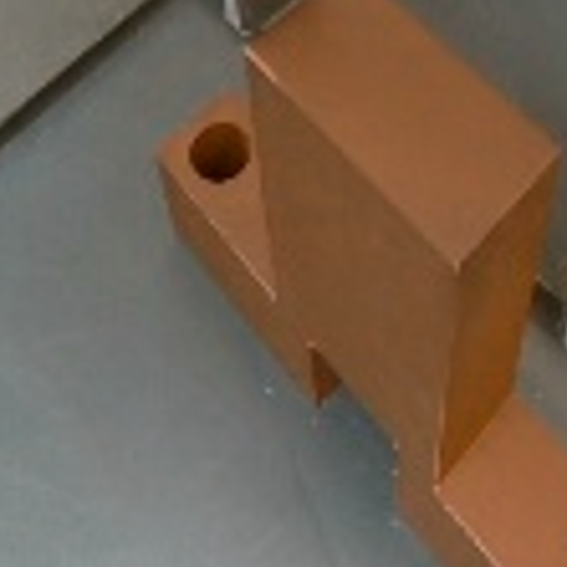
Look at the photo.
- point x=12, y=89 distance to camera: 30.3 cm
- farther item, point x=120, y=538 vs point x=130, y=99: Point x=130, y=99
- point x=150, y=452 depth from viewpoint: 24.4 cm
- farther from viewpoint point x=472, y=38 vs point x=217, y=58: Point x=217, y=58
